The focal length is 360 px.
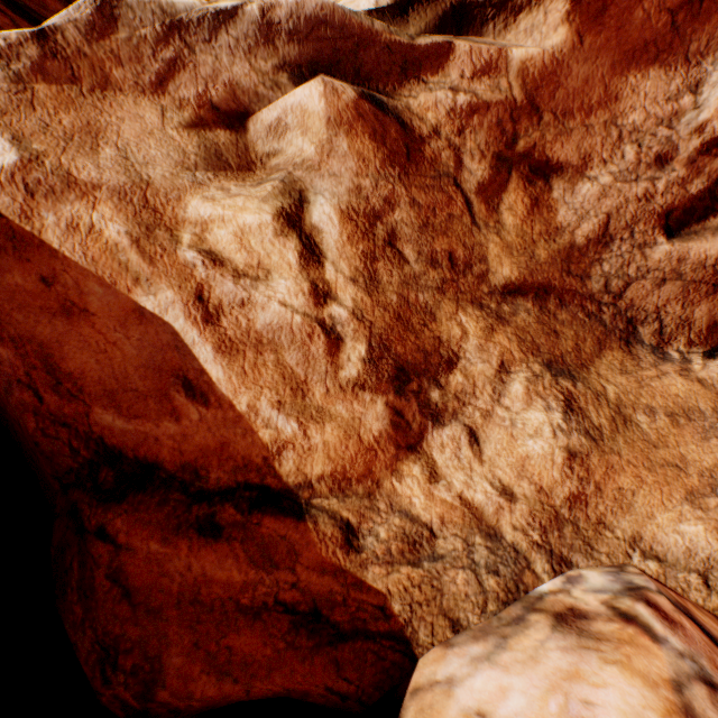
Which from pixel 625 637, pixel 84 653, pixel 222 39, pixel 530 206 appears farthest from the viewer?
pixel 530 206

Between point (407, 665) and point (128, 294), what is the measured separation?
5.36m

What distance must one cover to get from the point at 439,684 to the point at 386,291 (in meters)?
4.40

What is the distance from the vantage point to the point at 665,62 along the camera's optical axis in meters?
4.84

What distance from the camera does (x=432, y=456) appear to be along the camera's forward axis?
16.1ft

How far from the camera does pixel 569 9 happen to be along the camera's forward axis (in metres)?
4.54

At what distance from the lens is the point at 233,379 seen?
4.25 meters

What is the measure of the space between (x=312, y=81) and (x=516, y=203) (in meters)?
3.22

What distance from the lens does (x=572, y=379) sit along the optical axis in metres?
5.34

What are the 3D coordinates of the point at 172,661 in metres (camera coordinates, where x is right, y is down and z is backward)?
(-1.84, 2.98, -3.53)

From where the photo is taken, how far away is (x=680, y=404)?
18.6 ft

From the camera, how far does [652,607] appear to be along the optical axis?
4113 millimetres

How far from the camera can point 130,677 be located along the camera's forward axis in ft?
11.3

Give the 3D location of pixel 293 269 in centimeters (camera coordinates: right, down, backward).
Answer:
(-81, -110, -441)

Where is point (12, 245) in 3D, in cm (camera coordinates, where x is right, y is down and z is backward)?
(-374, -123, -388)

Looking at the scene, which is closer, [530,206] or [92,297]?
[92,297]

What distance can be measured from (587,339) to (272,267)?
16.2 ft

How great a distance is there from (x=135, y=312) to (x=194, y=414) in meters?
1.38

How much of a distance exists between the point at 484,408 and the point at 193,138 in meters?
5.30

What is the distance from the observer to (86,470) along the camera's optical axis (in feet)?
13.2

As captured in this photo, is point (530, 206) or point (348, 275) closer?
point (348, 275)

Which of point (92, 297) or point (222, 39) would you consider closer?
point (92, 297)

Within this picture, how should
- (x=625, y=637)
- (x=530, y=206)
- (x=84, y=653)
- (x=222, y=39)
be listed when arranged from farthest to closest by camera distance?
1. (x=530, y=206)
2. (x=222, y=39)
3. (x=625, y=637)
4. (x=84, y=653)
